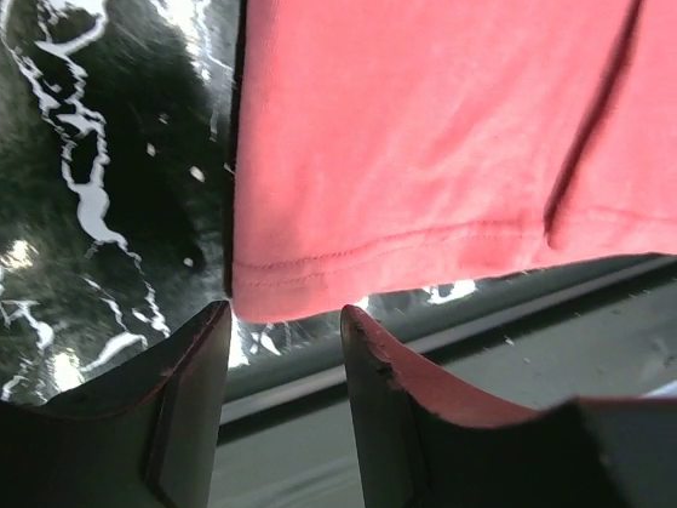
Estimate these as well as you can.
distance from camera to the pink cloth at pixel x=454, y=119	15.8 centimeters
